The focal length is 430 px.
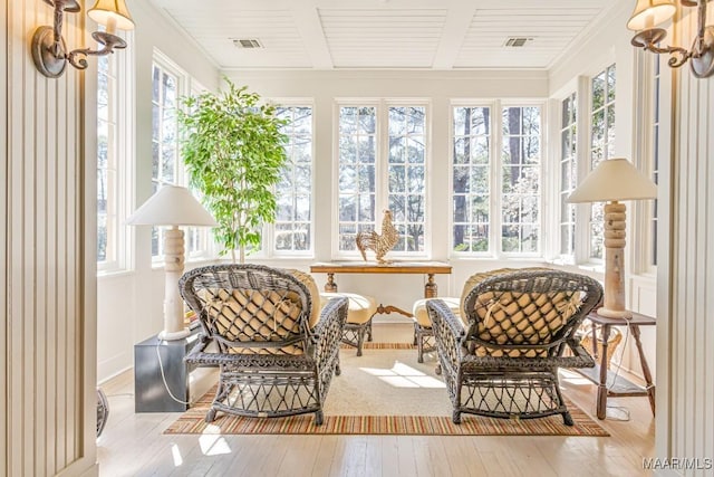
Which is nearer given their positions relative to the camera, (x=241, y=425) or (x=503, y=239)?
(x=241, y=425)

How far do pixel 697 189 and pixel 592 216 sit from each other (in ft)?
9.85

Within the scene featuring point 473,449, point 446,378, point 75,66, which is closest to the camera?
point 75,66

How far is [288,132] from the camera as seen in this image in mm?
5250

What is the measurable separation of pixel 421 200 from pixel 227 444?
3.71m

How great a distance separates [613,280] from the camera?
260 centimetres

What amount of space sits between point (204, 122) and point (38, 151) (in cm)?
279

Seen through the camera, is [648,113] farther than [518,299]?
Yes

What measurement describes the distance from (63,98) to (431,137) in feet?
13.8

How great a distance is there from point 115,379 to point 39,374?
1.90 metres

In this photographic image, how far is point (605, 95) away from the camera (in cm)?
395

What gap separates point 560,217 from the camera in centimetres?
488

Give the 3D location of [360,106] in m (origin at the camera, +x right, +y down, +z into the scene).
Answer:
(0.05, -1.60, 5.22)

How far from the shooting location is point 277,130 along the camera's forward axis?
14.6 feet

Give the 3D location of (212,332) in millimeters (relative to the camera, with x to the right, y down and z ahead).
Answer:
(-775, 502, 2303)

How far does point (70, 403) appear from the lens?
1.54 meters

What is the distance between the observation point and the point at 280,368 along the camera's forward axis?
7.49 feet

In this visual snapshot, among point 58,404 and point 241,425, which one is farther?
point 241,425

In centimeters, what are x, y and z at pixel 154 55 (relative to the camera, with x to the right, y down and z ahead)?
(-177, -159, 374)

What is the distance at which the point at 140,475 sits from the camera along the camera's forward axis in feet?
6.10

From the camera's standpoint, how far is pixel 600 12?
3721mm

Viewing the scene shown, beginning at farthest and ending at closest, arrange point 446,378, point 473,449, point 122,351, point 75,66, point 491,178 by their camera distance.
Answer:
point 491,178 → point 122,351 → point 446,378 → point 473,449 → point 75,66

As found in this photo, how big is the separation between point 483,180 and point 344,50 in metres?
2.21
